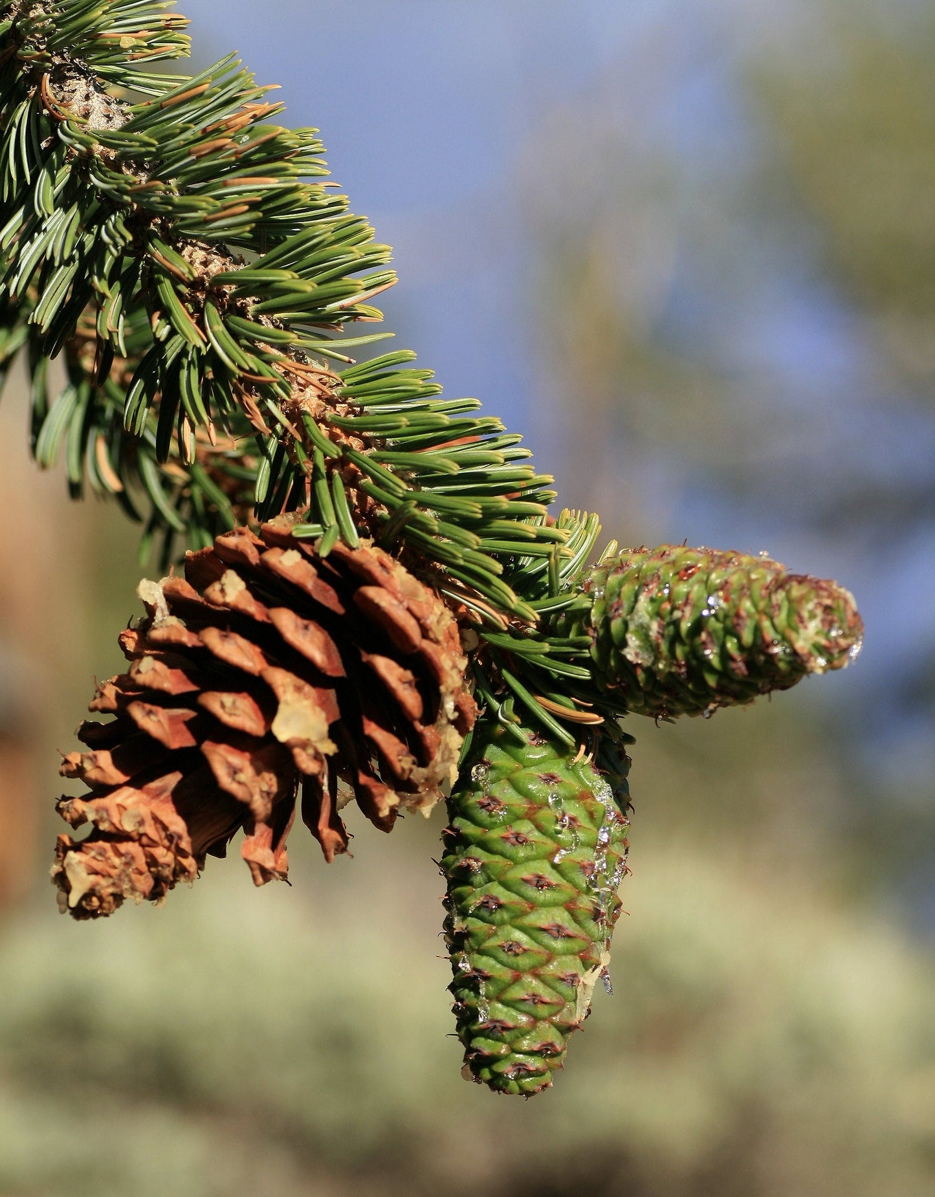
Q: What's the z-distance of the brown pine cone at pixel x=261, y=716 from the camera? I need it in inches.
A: 10.9 inches
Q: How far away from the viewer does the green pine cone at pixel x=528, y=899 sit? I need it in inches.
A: 12.0 inches
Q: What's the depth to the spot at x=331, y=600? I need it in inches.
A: 11.1 inches
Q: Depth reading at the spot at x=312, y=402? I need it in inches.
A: 11.9 inches
